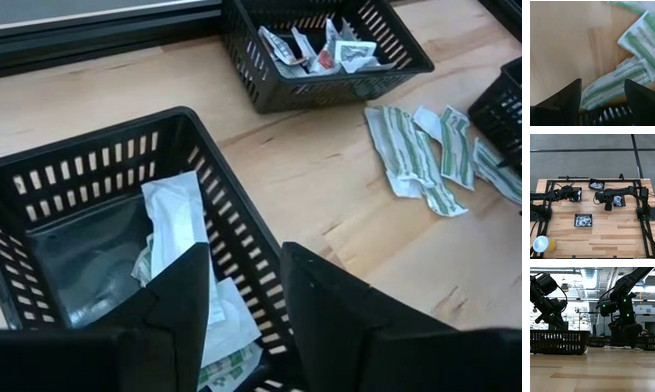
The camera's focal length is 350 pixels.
Robot, how far are your fingertips from the white packet at [175, 218]?
8.8 centimetres.
